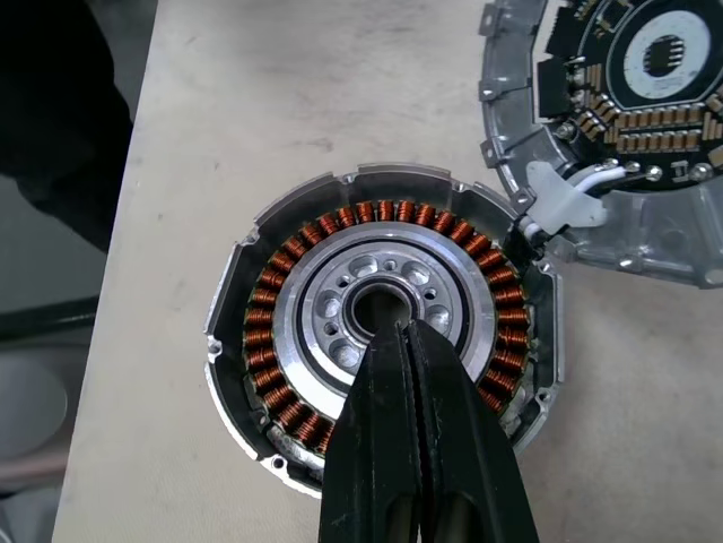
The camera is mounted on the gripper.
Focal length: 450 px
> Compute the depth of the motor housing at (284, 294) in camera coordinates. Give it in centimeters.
11.0 cm
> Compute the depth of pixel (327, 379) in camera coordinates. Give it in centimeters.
10.1 cm
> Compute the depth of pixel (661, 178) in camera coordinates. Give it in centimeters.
8.5 cm
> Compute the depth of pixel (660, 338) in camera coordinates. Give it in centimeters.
11.7 cm
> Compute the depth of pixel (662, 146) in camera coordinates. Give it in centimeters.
8.3 cm
